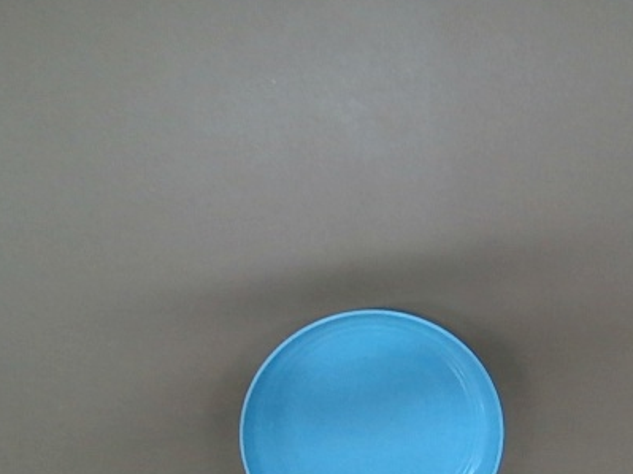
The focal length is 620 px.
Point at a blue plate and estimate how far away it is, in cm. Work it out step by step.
Location: (373, 414)
Edges: (241, 433), (502, 433)
Apparent span = 502 - 241 = 261 px
True span ≈ 19.5 cm
Distance = focal length * true span / apparent span = 620 * 19.5 / 261 = 46.3 cm
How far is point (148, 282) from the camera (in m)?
0.461
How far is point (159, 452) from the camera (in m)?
0.483
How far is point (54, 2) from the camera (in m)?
0.425
